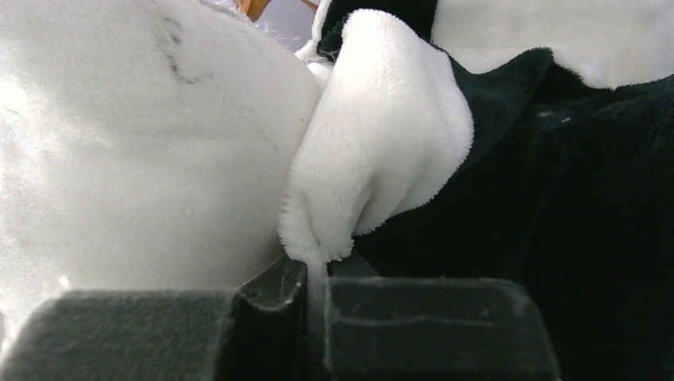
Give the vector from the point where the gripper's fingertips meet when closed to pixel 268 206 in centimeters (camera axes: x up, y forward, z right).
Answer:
(1.4, -5.2, -1.5)

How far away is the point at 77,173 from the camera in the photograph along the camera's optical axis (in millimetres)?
80

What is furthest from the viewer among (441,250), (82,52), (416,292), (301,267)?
(441,250)

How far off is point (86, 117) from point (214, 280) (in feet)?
0.168

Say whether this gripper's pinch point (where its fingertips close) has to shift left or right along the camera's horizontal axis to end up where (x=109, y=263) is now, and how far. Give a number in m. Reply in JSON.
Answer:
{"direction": "left", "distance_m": 0.052}

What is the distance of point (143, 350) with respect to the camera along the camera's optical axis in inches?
1.20

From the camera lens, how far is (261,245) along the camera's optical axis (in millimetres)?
101

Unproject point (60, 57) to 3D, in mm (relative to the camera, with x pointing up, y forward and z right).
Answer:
(28, 74, -61)

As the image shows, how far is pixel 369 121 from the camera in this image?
0.301 ft

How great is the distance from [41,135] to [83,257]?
3.0cm

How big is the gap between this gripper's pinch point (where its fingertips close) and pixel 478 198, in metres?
0.067

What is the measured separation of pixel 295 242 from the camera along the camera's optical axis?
98 mm

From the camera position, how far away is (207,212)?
89mm

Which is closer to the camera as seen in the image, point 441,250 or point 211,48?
point 211,48

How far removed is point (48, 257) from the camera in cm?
8.5

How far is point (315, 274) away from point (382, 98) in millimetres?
50

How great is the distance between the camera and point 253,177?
9.2cm

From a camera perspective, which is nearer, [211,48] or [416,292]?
[416,292]

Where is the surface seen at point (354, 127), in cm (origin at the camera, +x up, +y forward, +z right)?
(1.6, 9.2, 0.3)

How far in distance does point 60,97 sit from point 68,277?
44 millimetres

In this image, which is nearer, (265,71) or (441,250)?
(265,71)

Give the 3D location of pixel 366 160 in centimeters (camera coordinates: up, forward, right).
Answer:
(0.8, 9.3, 0.6)

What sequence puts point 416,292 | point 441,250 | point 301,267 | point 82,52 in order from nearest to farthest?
point 416,292
point 82,52
point 301,267
point 441,250

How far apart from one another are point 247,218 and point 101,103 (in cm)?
4.3

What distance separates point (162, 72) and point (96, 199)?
0.111 ft

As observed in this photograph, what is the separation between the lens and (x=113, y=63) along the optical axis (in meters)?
0.076
